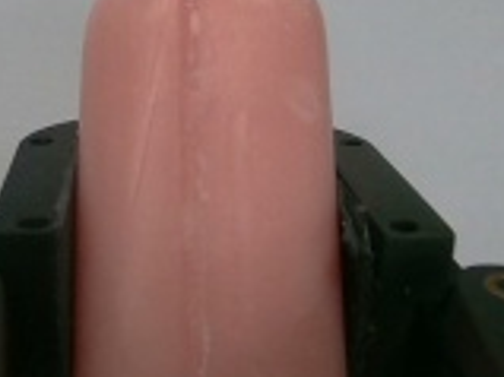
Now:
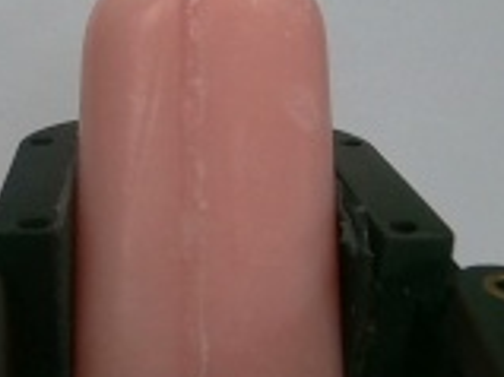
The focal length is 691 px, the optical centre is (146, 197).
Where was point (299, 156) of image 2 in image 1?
moved
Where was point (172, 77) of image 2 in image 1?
moved
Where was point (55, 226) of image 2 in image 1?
on the gripper
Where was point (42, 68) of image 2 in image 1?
out of view
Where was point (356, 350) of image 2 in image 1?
on the gripper
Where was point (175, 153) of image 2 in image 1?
moved
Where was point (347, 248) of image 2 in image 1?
on the gripper
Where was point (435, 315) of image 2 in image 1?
on the gripper
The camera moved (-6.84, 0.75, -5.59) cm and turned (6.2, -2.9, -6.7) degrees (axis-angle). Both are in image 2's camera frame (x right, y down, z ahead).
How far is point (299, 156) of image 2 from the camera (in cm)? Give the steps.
Same point in image 1: it moved, so can't triangulate
Depth by eye ≈ 8.3 cm
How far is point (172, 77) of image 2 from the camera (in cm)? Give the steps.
Same point in image 1: it moved, so can't triangulate
Depth by eye ≈ 8.3 cm
